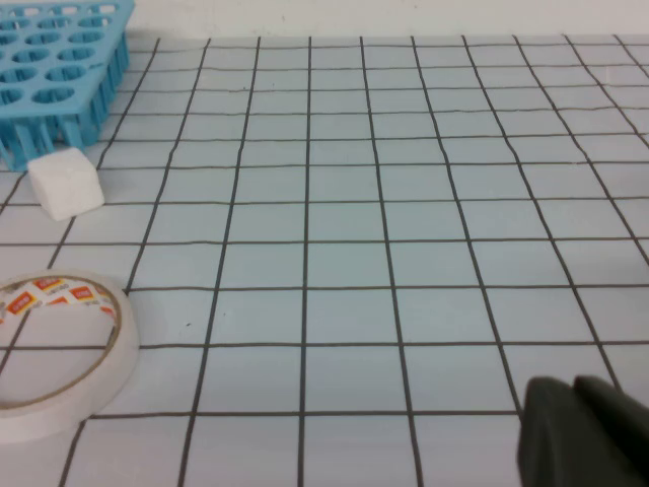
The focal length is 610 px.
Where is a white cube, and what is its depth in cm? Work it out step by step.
Location: (64, 178)
Edge pixels: (56, 153), (76, 214)
Span in pixels = sqrt((76 - 56)^2 + (214 - 153)^2) = 64 px
Real span: about 3.7 cm
Distance from the camera = focal length * real span / span in pixels = 610 * 3.7 / 64 = 35.3 cm
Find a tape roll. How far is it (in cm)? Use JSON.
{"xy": [42, 416], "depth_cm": 24.8}
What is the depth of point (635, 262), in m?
0.338
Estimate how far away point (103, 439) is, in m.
0.253
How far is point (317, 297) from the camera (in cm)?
31.4
